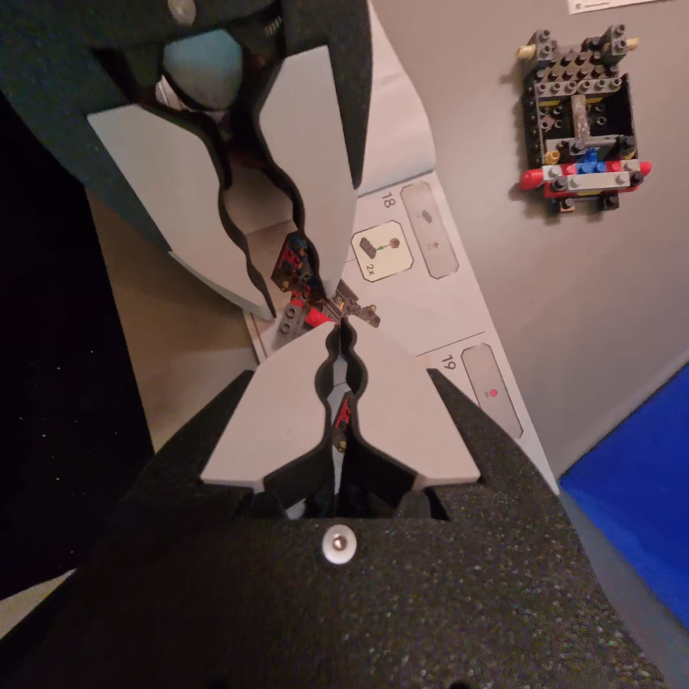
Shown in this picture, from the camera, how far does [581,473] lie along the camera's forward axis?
0.149 meters

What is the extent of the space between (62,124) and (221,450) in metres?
0.095

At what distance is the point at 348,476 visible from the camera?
15.4 cm

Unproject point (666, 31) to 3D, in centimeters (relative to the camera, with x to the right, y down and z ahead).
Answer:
(18.7, -18.1, 16.8)

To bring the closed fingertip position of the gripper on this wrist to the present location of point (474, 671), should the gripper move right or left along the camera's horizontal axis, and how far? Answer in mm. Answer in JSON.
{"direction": "right", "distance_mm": 18}

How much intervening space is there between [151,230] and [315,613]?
114 mm

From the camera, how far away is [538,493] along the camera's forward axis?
2.39 inches

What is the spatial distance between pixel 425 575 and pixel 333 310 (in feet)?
0.414

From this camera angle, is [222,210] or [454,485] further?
[222,210]

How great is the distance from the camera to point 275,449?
0.070 m

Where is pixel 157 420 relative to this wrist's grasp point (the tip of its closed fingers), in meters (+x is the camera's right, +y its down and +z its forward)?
(-0.100, 0.051, 0.013)

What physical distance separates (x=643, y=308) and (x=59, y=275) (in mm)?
329

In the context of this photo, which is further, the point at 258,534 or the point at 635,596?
the point at 635,596

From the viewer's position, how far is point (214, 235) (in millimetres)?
105

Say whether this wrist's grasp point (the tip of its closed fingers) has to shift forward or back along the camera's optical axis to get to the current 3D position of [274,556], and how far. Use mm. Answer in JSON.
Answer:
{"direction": "back", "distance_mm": 96}

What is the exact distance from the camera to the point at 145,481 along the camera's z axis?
0.063m

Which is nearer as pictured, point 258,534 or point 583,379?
point 258,534

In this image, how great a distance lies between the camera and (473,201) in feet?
0.536

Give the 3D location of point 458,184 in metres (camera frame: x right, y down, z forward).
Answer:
(0.065, -0.091, 0.164)

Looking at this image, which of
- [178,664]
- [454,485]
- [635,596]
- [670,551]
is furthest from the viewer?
[635,596]

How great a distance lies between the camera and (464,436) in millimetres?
73

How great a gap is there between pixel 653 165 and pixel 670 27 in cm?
8.3

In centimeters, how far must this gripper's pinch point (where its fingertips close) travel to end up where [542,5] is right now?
22.1

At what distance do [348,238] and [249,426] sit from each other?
87 mm

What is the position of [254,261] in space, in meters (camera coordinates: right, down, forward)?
(-0.049, -0.045, 0.158)

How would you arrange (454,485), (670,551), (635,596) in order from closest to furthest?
(454,485), (670,551), (635,596)

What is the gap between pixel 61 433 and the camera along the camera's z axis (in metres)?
0.177
